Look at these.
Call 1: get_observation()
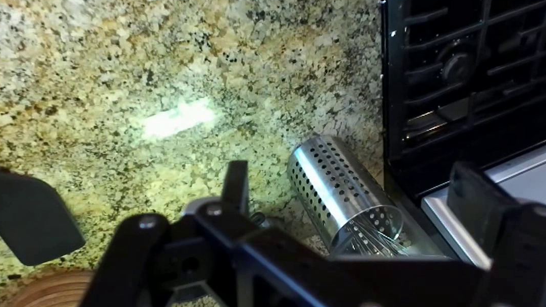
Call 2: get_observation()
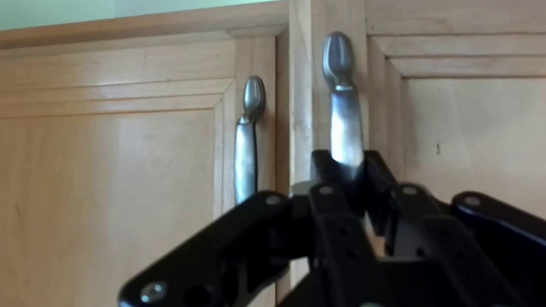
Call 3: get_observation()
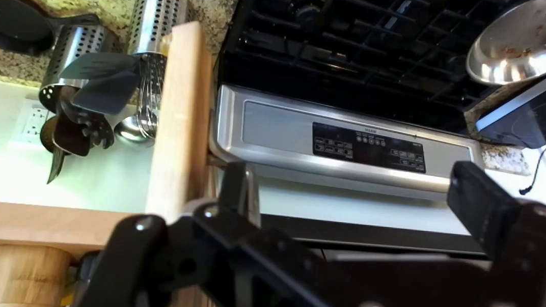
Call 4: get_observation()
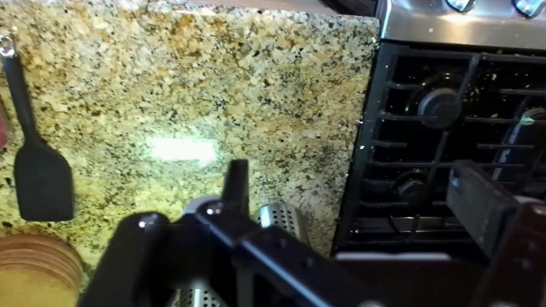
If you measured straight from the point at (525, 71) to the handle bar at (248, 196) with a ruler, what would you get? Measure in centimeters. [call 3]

96.6 centimeters

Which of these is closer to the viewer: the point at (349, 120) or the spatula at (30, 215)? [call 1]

The spatula at (30, 215)

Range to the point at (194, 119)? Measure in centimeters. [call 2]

25.4 centimeters

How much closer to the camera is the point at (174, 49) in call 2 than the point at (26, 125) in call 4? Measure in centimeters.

35.4 centimeters

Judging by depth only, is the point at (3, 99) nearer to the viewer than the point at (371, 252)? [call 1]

Yes

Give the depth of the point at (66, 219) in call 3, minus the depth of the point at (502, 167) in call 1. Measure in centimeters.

-21.7 centimeters

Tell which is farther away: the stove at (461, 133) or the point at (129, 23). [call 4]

The stove at (461, 133)

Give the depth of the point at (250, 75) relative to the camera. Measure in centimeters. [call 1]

52.9 centimeters

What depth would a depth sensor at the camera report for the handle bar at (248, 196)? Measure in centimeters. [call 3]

14.0 centimeters

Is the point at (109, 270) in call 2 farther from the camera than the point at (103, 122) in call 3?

No

